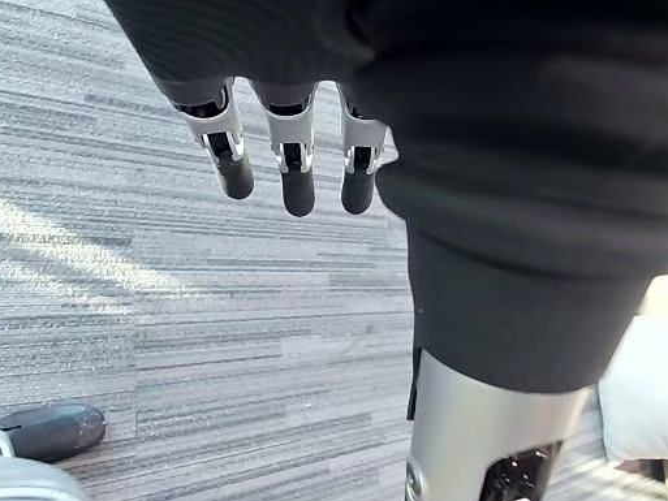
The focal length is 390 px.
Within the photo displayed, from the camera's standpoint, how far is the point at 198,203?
67.8 cm

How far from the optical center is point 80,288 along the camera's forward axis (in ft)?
1.948

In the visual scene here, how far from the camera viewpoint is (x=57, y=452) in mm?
534

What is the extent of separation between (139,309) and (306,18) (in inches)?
24.89

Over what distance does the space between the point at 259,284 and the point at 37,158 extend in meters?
0.355

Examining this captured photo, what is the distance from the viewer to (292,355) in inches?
27.31

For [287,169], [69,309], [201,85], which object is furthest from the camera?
[69,309]

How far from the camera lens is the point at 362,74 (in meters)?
0.064

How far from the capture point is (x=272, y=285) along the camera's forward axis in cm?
70.2

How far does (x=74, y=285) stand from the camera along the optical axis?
0.593 meters

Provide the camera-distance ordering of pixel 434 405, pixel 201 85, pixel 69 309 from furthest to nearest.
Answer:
pixel 69 309
pixel 201 85
pixel 434 405

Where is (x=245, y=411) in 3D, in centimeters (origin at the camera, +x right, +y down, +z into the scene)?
(-14.0, 25.9, 64.4)

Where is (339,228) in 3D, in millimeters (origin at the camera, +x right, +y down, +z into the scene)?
(11, -43, 774)

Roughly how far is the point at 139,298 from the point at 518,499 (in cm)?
63.7

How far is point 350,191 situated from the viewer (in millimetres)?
183

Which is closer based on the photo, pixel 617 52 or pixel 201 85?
pixel 617 52

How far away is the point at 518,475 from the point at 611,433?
120.5 cm

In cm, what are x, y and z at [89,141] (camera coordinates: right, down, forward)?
(-36.1, -16.2, 63.4)

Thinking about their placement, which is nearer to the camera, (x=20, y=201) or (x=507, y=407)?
(x=507, y=407)

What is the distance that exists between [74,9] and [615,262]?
834 millimetres

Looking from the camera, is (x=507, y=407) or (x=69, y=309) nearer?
(x=507, y=407)

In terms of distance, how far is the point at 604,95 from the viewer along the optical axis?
4.5cm

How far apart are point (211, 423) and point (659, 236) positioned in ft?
2.207
